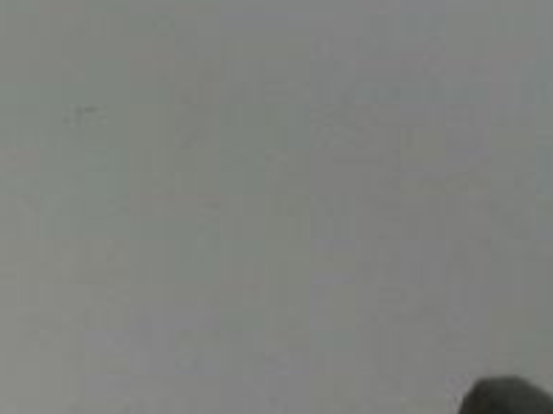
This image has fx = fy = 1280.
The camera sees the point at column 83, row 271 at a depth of 0.505 metres.
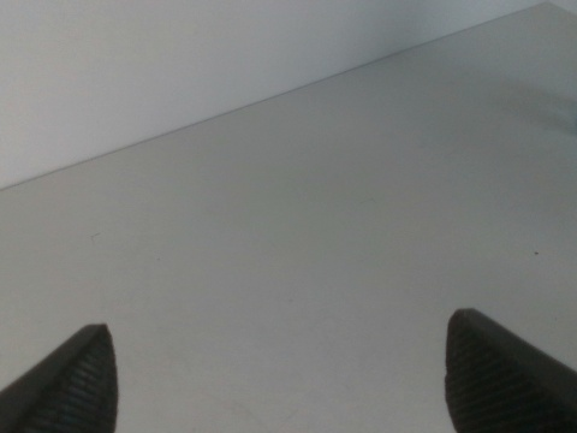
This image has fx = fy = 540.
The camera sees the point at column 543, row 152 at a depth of 0.582 metres.
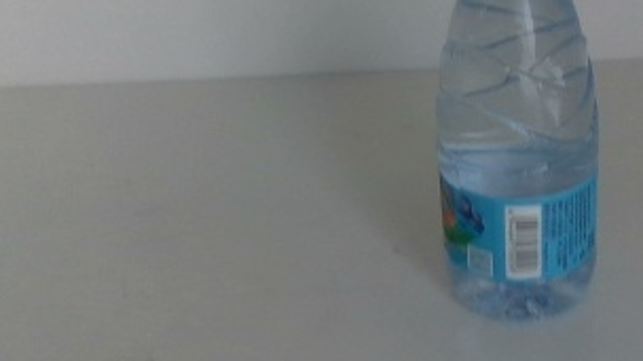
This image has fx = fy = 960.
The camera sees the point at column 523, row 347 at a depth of 0.383 metres.
